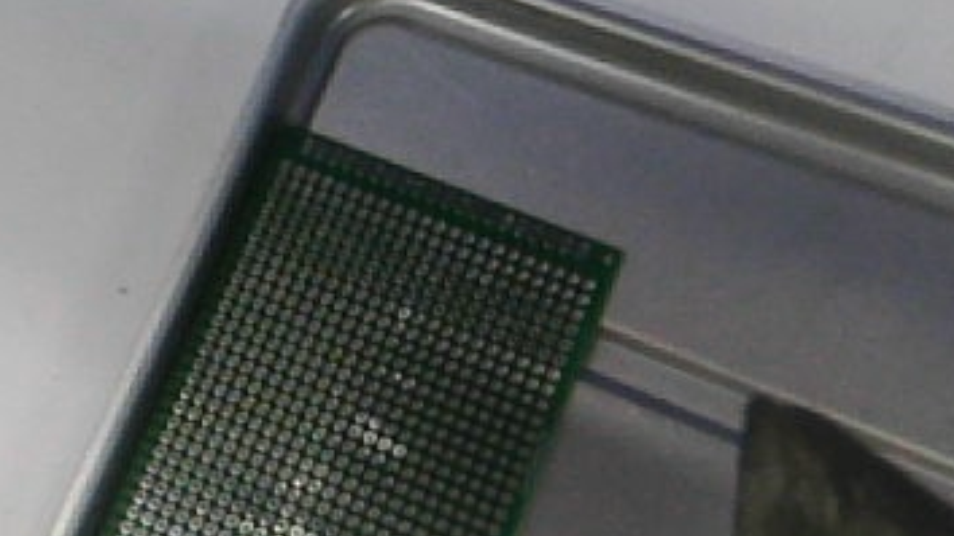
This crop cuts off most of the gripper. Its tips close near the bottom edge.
- How much must you move, and which ways, to put your fingers on the tray @ (591,57)?
Options: right: 42mm, up: 13mm, forward: 102mm | left: 42mm, up: 13mm, forward: 102mm
- right: 42mm, up: 13mm, forward: 102mm
